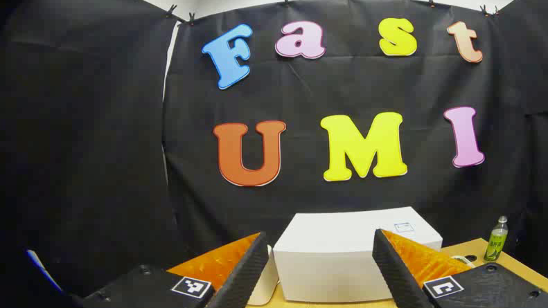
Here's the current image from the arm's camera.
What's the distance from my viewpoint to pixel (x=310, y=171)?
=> Along the camera's viewing axis, pixel (x=310, y=171) is 87.4 cm out.
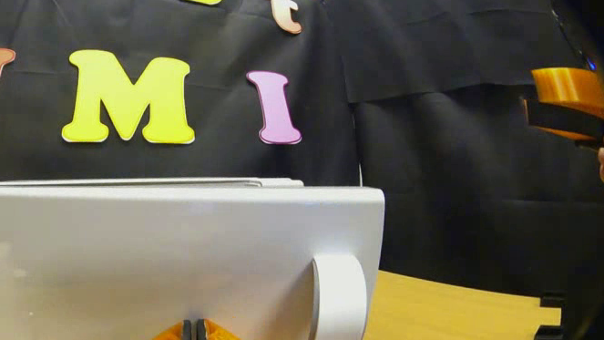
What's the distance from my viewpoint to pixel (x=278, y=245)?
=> Along the camera's viewing axis, pixel (x=278, y=245) is 13.8 cm out.
